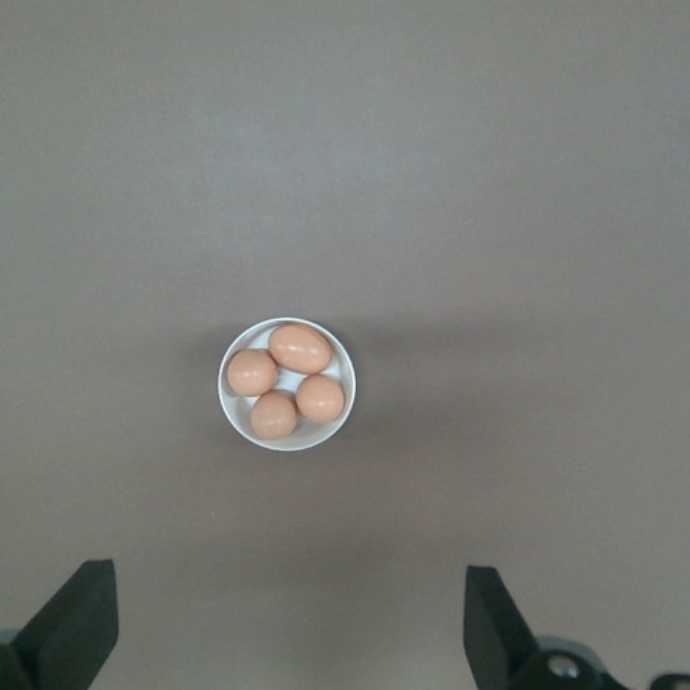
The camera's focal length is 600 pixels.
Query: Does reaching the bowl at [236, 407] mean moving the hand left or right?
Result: left
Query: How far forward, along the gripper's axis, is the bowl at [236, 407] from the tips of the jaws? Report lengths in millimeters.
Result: 371 millimeters
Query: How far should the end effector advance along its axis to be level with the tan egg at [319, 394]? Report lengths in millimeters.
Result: 354 millimeters
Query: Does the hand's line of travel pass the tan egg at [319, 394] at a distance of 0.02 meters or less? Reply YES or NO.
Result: YES
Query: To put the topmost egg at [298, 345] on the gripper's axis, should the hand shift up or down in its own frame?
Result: up
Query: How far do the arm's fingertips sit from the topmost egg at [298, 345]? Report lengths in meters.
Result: 0.359 meters
